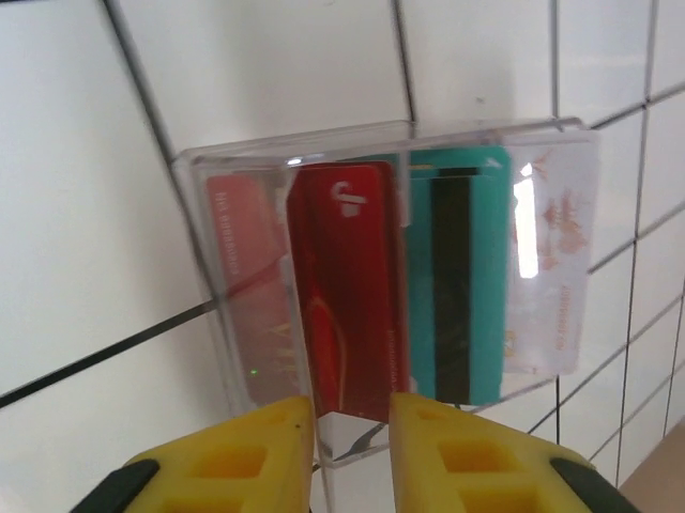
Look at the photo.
A vertical partition drawn in the image halfway between the red card @ column 348, row 298 and the teal card @ column 455, row 279 splits the picture in two. Which part holds the red card @ column 348, row 298: left or right?
left
Poking the teal card @ column 455, row 279 so it moves away from the image's vertical centre line: left or right side?
left
